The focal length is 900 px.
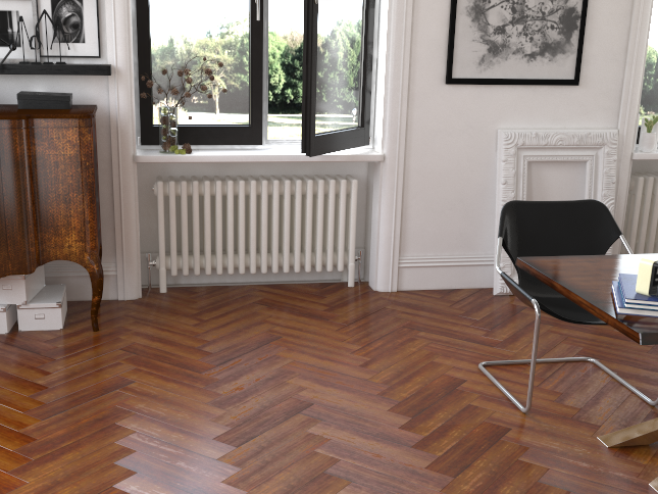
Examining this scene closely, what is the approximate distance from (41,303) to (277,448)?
199 centimetres

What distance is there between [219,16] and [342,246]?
163 cm

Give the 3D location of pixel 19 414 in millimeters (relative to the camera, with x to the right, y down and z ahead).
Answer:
(-1373, 743, 3931)

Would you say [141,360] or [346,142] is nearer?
[141,360]

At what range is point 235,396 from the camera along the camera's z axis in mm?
4208

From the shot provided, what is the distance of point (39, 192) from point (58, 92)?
0.80 meters

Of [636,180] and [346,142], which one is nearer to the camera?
[346,142]

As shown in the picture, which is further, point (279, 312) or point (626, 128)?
point (626, 128)

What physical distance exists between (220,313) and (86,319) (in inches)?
31.2

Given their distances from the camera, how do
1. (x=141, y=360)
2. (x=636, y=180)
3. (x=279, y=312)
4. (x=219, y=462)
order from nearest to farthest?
(x=219, y=462), (x=141, y=360), (x=279, y=312), (x=636, y=180)

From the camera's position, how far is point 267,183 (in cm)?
581

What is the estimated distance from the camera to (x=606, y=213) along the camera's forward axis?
458 centimetres

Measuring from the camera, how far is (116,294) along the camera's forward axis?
565cm

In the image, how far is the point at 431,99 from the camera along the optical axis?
5.78 metres

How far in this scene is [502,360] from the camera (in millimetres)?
4736

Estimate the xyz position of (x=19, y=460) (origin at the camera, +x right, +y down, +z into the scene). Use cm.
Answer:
(-123, 85, 351)

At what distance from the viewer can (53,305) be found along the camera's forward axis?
502 centimetres

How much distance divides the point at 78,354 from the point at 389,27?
2700 millimetres

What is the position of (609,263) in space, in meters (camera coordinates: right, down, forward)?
(1.17, 0.07, 3.81)

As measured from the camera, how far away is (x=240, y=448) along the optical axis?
12.1 feet

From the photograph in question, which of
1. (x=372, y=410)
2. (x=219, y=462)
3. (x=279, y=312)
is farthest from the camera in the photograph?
(x=279, y=312)

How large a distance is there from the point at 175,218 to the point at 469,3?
224 centimetres

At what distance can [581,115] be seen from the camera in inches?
237
